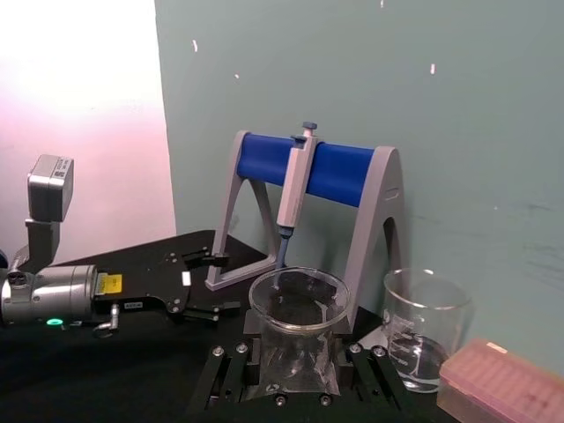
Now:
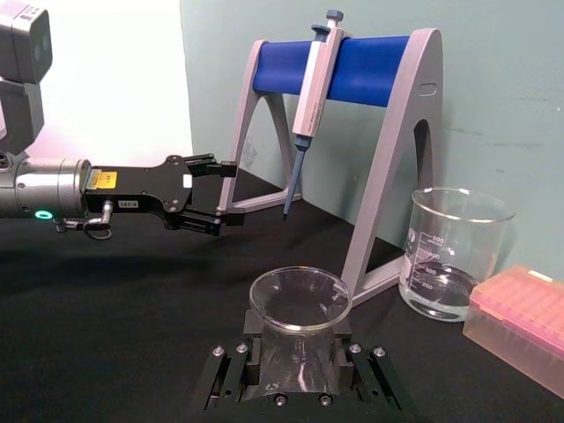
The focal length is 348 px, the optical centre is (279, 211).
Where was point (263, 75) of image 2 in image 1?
[247, 163]
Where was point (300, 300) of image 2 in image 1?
moved
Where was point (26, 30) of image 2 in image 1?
[61, 185]
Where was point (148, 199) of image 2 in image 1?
[151, 300]
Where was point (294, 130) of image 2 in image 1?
[279, 222]
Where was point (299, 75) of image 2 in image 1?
[280, 168]
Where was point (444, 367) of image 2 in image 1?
out of view
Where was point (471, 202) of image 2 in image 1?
[434, 282]
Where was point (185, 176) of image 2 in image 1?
[184, 274]
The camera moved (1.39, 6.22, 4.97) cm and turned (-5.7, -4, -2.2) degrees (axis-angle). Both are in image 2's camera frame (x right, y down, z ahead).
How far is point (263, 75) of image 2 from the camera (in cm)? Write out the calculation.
In image 1: (247, 163)
Lens distortion: small
With the camera's turn undone = (247, 163) rotated by (5.7, 4, 2.2) degrees = (274, 127)
Shift in y = 127 − 75 = 52 px
Pixels from centre = 127 − 211 = -84 px
Depth = (focal length × move down − pixels from centre × move ahead) / shift = (348 × 6.22 − (-84) × 4.97) / 52 = (2164.56 − (-417.48)) / 52 = 2582.04 / 52 = 49.7 cm
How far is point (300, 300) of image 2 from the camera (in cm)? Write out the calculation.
In image 1: it moved, so can't triangulate
Depth ≈ 16.3 cm
